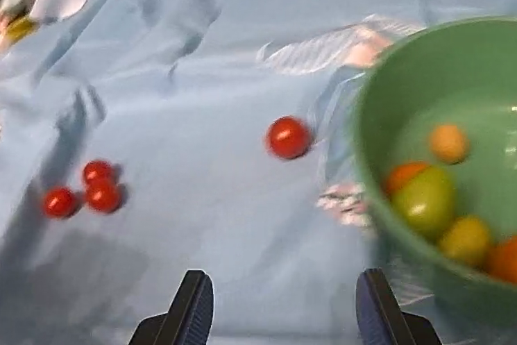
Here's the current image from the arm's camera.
Q1. Swiping on a touchscreen showing this image from the green fruit @ (427, 200) straight over to the shiny red tomato @ (288, 137), would the swipe go right or left?
A1. left

Q2. Suppose the photo is turned upside down. Does the shiny red tomato @ (288, 137) end up nearer the bottom than the green fruit @ (427, 200)?
A2. yes

Q3. Sweeping the gripper from the image's left edge toward its right edge, which object does it meet first, the green fruit @ (427, 200) or the shiny red tomato @ (288, 137)?
A3. the shiny red tomato

Q4. If the photo is rotated 90 degrees clockwise, which ends up farther left: the shiny red tomato @ (288, 137) or the green fruit @ (427, 200)?
A4. the green fruit

Q5. In 'the shiny red tomato @ (288, 137) is ___ the camera than the green fruit @ (427, 200)', which phrase, farther from or closer to, would make the sentence right?
A5. farther from

